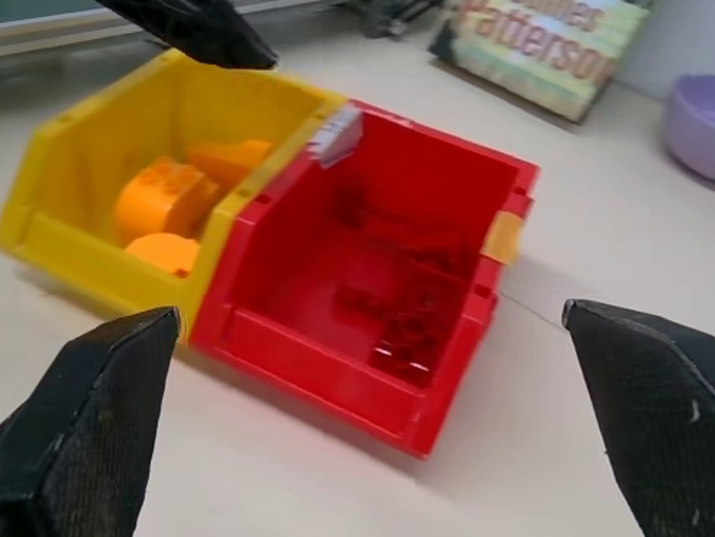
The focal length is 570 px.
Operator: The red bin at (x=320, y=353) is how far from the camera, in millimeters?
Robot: Approximately 237 mm.
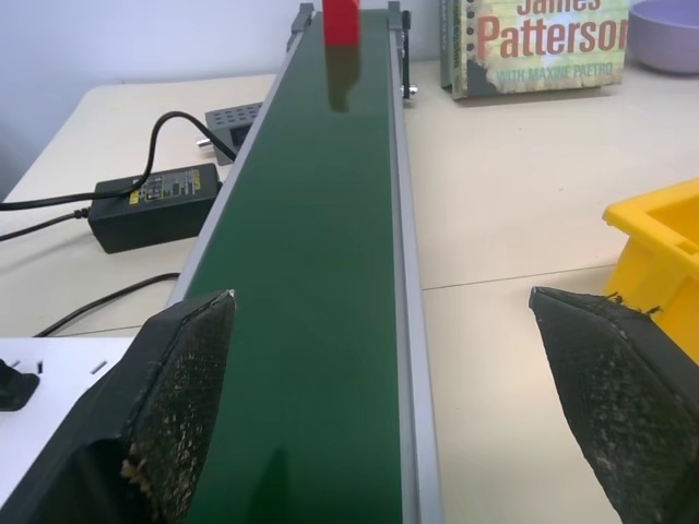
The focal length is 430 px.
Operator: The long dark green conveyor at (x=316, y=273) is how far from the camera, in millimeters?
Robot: Approximately 176 mm.
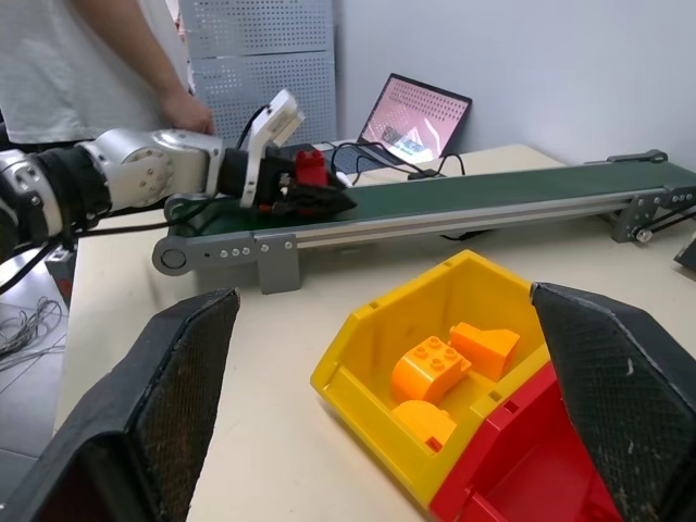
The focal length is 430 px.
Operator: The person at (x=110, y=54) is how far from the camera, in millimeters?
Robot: Approximately 771 mm.
